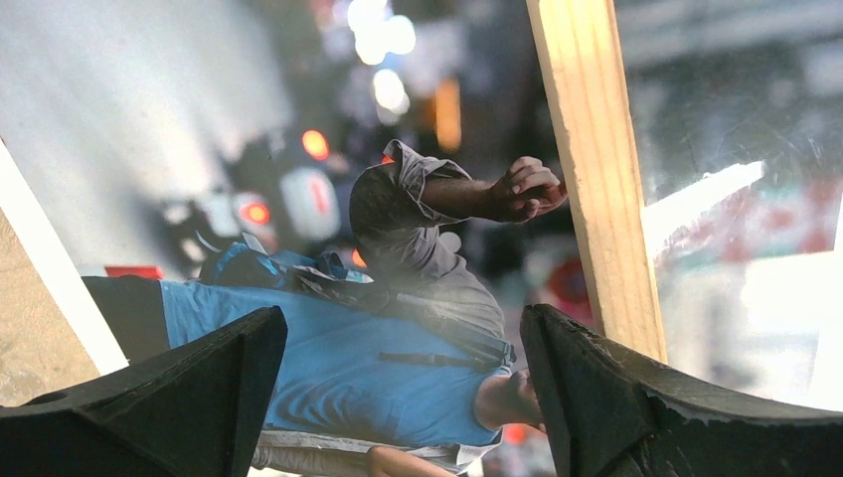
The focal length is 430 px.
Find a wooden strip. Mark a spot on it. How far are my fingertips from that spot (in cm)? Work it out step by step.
Where the fingertips would meet: at (405, 315), depth ≈ 14.8 cm
Wooden strip: at (575, 27), depth ≈ 11.6 cm
Ahead = object depth − fingertip depth = 11.6 − 14.8 = -3.2 cm
Right of the fingertips ≈ 4.8 cm
Down from the fingertips ≈ -8.4 cm
Total distance = √(ahead² + right² + down²) = √((-3.2)² + 4.8² + (-8.4)²) = 10.2 cm
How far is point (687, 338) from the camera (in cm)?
14.7
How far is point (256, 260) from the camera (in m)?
0.159
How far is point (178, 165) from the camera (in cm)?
14.8
